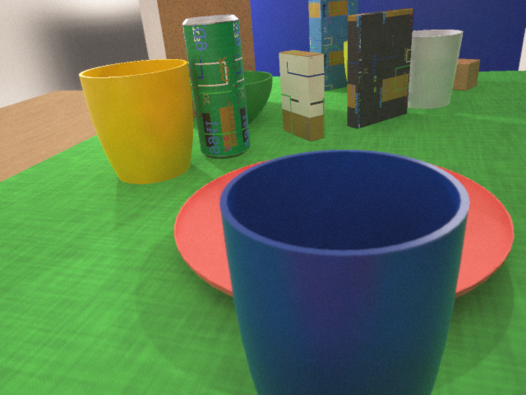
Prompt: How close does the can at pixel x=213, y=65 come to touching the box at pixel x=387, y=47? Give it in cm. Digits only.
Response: 12.5

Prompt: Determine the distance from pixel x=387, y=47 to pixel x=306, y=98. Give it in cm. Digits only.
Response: 11.8

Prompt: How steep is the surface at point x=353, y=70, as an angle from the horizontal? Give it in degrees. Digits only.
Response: 90

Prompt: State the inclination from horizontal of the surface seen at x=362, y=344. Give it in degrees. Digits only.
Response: 89

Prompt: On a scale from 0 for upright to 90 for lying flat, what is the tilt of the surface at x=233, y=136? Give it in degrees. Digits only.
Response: 0

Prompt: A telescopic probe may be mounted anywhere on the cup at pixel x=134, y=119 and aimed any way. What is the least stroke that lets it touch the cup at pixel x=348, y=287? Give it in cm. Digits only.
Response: 24.6

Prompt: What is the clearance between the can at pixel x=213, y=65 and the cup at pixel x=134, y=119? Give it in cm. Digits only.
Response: 0.5

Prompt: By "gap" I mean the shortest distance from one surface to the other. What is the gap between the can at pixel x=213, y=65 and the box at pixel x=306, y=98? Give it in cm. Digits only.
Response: 5.9

